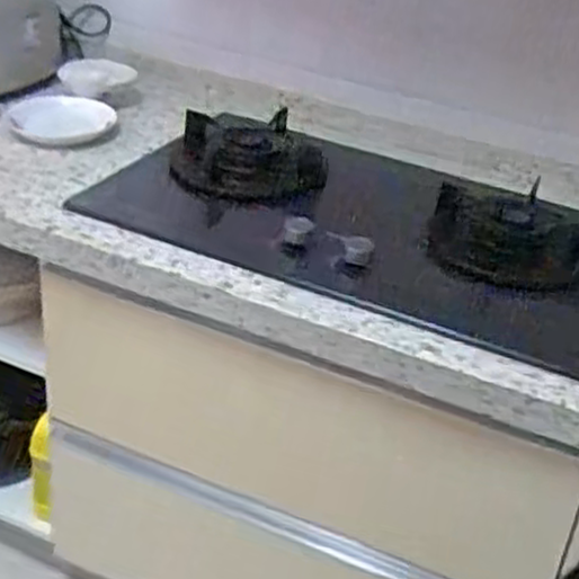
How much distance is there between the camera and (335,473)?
120.9 centimetres

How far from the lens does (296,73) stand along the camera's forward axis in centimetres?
157.2

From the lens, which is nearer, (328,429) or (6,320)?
(328,429)

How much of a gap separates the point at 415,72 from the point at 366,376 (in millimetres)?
668

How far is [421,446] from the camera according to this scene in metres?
1.115

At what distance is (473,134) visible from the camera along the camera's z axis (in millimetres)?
1491

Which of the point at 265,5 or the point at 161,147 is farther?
the point at 265,5

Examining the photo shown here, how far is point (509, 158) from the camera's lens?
1451mm

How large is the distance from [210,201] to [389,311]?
36.3cm

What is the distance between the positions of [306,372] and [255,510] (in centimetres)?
28.2

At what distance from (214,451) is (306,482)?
0.480ft

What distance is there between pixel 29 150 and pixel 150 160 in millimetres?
184

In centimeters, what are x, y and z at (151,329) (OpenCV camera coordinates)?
(-18.9, 5.3, 122.8)

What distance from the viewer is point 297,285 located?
1.114 metres

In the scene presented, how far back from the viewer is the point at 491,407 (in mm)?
1010

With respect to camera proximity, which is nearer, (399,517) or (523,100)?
(399,517)

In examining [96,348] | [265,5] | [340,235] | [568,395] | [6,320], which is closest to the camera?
[568,395]

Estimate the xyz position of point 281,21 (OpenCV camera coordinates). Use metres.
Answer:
(-0.016, -0.501, 1.577)

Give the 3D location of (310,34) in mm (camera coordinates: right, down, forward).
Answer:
(38, -475, 1564)

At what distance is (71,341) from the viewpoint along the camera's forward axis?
1301 mm

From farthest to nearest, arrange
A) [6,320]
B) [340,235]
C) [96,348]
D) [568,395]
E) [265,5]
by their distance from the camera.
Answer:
[265,5] → [6,320] → [96,348] → [340,235] → [568,395]

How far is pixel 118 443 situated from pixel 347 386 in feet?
1.369

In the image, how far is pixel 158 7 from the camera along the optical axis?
1.651 m
